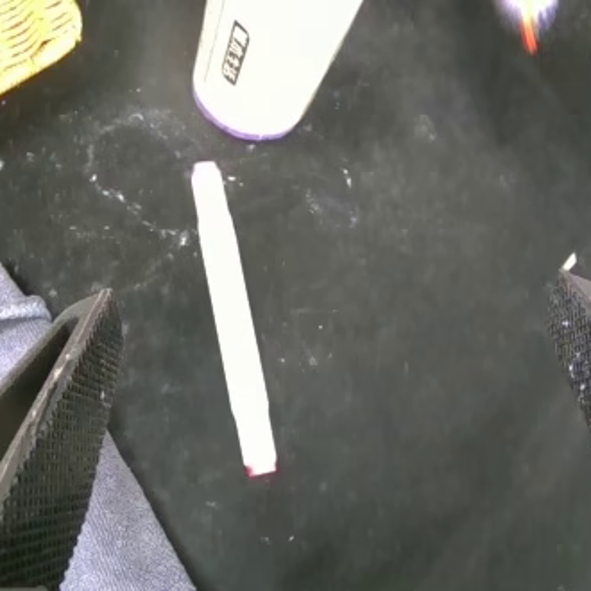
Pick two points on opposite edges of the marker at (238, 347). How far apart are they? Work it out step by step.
Actual span ≈ 15.7 cm
Opposite edges: (204, 161), (262, 473)
Span in pixels = √((262 − 204)² + (473 − 161)²) = 317 px
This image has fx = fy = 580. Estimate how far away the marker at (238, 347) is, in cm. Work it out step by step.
Depth = focal length × actual span / span in pixels = 580 × 15.7 / 317 = 28.7 cm
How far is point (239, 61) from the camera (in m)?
0.266
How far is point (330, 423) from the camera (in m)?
0.278
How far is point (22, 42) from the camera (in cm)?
26.2
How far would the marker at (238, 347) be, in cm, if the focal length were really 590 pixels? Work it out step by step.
Depth = focal length × actual span / span in pixels = 590 × 15.7 / 317 = 29.2 cm
